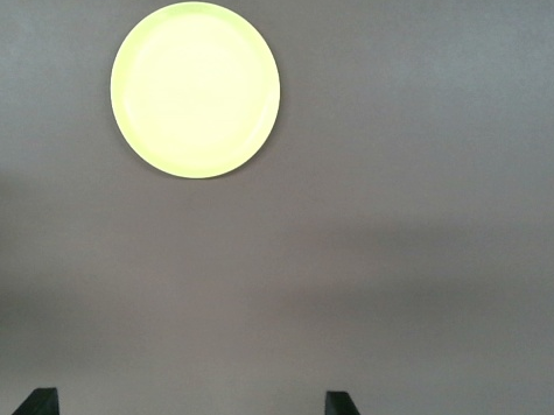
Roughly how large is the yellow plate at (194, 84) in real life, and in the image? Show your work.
Actual span ≈ 18.6 cm
Edge pixels: (195, 2), (195, 177)
Apparent span = 177 - 2 = 175 px
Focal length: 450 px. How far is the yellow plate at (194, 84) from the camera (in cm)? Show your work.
Depth = focal length * actual span / apparent span = 450 * 18.6 / 175 = 47.8 cm
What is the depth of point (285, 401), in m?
0.61
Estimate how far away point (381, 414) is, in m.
0.61
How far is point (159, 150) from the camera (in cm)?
51.9
